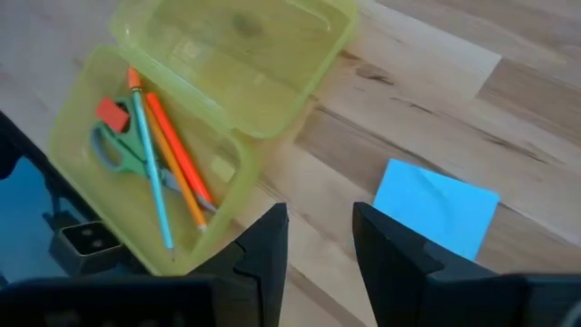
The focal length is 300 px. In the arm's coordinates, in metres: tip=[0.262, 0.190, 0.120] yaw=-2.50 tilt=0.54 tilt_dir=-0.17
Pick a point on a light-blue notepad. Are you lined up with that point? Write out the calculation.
Light-blue notepad: pixel (436, 208)
Going straight down, the gripper lands at: (374, 192)
Error right in the image: about 0.044 m
Error up in the image: about -0.010 m
Image right, in the arm's axes = (cos(yaw), sin(yaw)) = (cos(-2.50), sin(-2.50)) = (-0.801, -0.598)
Image up, in the arm's axes = (-sin(yaw), cos(yaw)) = (0.598, -0.801)
Move = error right * image right + error up * image up = 0.044 * (-0.801, -0.598) + (-0.010) * (0.598, -0.801) = (-0.041, -0.018) m
Goal = tip + move = (0.262, 0.190) + (-0.041, -0.018) = (0.221, 0.172) m
Length of the move = sqrt((-0.041)^2 + (-0.018)^2) = 0.045 m
Lined up (within 0.02 m)? 0.045 >= 0.02, so no
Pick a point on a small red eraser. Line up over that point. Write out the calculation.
Small red eraser: pixel (111, 114)
Going straight down, the gripper lands at: (374, 192)
Error right in the image: about -0.270 m
Error up in the image: about 0.075 m
Image right, in the arm's axes = (cos(yaw), sin(yaw)) = (cos(-2.50), sin(-2.50)) = (-0.801, -0.598)
Image up, in the arm's axes = (-sin(yaw), cos(yaw)) = (0.598, -0.801)
Move = error right * image right + error up * image up = -0.270 * (-0.801, -0.598) + 0.075 * (0.598, -0.801) = (0.261, 0.101) m
Goal = tip + move = (0.262, 0.190) + (0.261, 0.101) = (0.523, 0.291) m
Length of the move = sqrt(0.261^2 + 0.101^2) = 0.280 m
Lined up before the move (within 0.02 m)? 0.280 >= 0.02, so no
